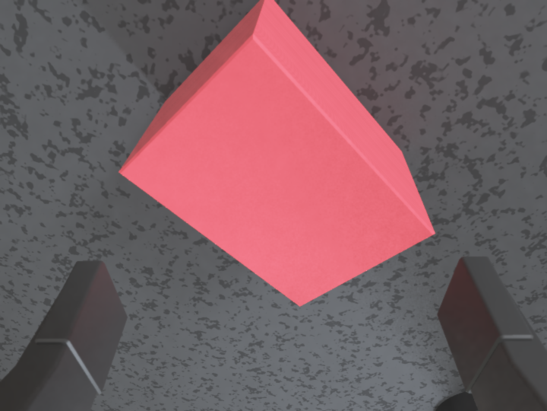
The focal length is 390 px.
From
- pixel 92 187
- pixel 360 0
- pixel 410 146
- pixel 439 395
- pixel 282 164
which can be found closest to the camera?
pixel 282 164

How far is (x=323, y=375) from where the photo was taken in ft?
1.100

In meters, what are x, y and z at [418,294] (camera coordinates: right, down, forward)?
(0.098, 0.060, 0.266)

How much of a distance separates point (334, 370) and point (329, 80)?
0.842 ft

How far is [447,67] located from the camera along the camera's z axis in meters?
0.174

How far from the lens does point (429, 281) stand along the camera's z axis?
0.845 feet

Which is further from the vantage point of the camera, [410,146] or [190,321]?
[190,321]

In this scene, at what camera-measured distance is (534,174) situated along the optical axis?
0.205 m

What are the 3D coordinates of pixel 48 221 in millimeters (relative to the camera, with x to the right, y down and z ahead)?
(-139, 10, 242)

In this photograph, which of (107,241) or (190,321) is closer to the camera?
(107,241)

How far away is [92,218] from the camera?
239 millimetres

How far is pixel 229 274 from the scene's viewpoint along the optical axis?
26.3 centimetres

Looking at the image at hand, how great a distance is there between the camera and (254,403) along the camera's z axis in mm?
372

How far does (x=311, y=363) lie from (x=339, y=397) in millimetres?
62

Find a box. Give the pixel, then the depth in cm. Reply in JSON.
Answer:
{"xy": [279, 162], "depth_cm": 13.3}

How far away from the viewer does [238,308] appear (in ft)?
0.936

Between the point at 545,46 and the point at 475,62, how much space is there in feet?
0.092

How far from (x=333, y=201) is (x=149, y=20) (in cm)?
11.1
